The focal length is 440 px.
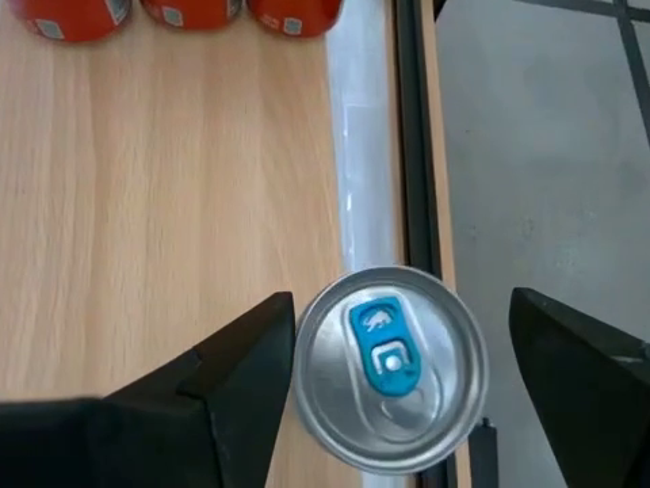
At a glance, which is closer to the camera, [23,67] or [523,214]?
[23,67]

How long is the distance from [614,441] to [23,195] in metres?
0.28

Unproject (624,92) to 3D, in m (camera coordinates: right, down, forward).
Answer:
(1.073, -0.541, 1.479)

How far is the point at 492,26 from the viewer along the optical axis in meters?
1.47

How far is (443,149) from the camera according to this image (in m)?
0.34

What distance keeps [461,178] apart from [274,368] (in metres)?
1.29

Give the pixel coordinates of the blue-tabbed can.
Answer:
(392, 366)

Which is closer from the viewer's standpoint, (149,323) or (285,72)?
(149,323)

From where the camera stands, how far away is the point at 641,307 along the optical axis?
1.25 m

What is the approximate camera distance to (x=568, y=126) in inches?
55.15

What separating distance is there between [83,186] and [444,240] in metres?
0.23

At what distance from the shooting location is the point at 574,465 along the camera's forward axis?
0.08 m

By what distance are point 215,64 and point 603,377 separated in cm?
27.6

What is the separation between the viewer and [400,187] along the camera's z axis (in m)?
0.33

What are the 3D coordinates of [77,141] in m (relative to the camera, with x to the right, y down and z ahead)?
(-0.139, -0.058, 0.257)

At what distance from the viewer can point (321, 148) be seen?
0.28 m

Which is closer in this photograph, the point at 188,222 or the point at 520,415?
the point at 188,222

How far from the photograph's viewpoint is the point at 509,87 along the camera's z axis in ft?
4.62
